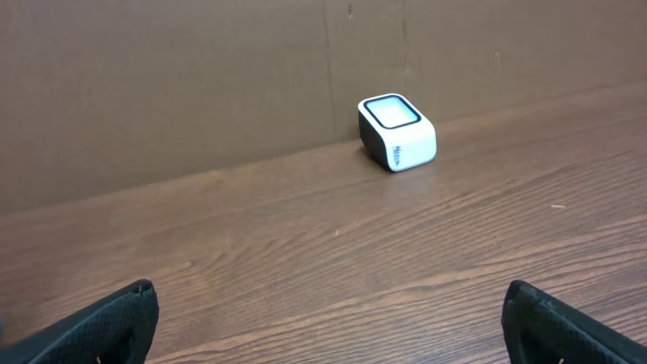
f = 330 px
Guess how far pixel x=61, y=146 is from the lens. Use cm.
56.1
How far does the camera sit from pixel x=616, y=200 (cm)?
38.6
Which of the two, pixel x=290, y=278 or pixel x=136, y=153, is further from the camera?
pixel x=136, y=153
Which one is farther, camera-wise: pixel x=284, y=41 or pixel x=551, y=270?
pixel x=284, y=41
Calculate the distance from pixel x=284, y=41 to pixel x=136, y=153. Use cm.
33.1
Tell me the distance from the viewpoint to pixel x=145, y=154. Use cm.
59.5
